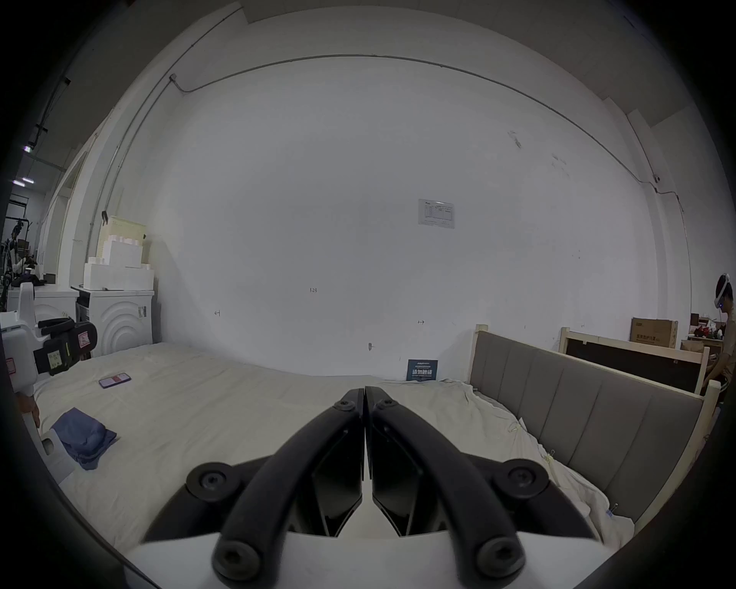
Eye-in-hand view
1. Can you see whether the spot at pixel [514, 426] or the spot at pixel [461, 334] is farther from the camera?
The spot at pixel [461, 334].
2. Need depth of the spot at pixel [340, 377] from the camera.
Approx. 44.2 inches.
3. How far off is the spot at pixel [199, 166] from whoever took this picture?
Approx. 45.7 inches.
